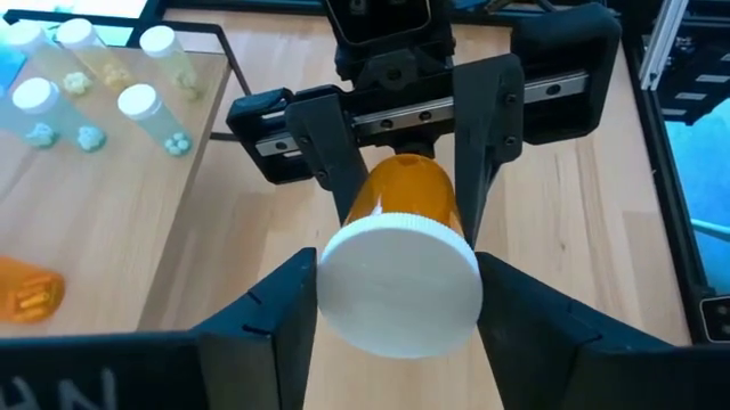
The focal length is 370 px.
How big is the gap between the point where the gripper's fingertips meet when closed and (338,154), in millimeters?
79

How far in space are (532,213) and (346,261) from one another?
40.3 cm

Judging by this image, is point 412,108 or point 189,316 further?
point 189,316

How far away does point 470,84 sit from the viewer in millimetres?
158

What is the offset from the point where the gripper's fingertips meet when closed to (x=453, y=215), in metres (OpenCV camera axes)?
(0.017, -0.017, 0.007)

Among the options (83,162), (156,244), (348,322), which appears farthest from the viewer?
(83,162)

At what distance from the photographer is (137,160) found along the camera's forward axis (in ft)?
1.014

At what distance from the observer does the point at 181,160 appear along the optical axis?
1.013ft

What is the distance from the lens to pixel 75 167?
306mm

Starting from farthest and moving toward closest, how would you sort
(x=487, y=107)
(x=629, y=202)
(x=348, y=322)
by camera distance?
(x=629, y=202)
(x=487, y=107)
(x=348, y=322)

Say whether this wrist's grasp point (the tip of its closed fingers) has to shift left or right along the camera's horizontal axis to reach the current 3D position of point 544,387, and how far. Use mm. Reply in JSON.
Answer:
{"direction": "right", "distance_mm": 23}

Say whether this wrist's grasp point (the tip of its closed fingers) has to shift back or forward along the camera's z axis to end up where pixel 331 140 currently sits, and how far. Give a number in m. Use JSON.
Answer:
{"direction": "forward", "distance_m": 0.063}

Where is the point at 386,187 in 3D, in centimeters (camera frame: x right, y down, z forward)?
(0.6, -0.7, 11.9)

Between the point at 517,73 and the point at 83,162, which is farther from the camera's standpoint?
the point at 83,162

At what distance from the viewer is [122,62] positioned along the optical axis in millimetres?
338

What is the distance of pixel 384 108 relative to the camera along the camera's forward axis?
191mm

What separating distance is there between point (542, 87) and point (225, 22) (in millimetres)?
568

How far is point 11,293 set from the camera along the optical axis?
0.234 meters

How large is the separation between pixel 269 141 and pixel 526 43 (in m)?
0.137

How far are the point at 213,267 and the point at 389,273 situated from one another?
377 mm

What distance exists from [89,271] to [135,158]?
3.82 inches

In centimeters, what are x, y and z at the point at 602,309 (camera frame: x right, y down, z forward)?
(25.6, 10.9, 39.9)

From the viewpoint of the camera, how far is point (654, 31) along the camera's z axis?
1.696ft

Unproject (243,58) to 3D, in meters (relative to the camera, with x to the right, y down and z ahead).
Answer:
(-0.187, -0.226, 0.552)

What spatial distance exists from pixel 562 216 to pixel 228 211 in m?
0.406

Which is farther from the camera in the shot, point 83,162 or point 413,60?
point 83,162

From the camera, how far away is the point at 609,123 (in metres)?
0.501
